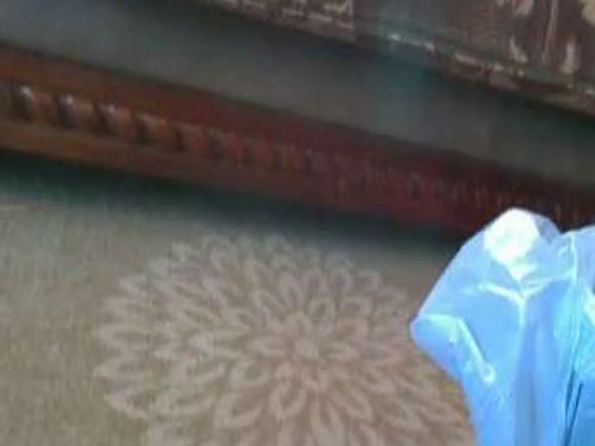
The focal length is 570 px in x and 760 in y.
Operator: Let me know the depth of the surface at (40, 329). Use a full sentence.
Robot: From the viewpoint of this photo, the surface at (40, 329) is 60cm away.
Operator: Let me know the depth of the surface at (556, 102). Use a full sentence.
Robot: From the viewpoint of this photo, the surface at (556, 102) is 76cm away.
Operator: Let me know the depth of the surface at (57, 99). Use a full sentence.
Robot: From the viewpoint of this photo, the surface at (57, 99) is 68cm away.
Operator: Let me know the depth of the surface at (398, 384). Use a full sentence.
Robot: From the viewpoint of this photo, the surface at (398, 384) is 66cm away.
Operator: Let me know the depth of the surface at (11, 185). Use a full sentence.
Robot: From the viewpoint of this photo, the surface at (11, 185) is 80cm away.
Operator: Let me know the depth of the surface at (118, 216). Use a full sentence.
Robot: From the viewpoint of this photo, the surface at (118, 216) is 80cm away.
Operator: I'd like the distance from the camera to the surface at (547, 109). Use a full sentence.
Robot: The z-distance from the camera to the surface at (547, 109) is 81cm.
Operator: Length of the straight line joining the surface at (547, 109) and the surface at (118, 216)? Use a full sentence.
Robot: The distance from the surface at (547, 109) to the surface at (118, 216) is 62cm.
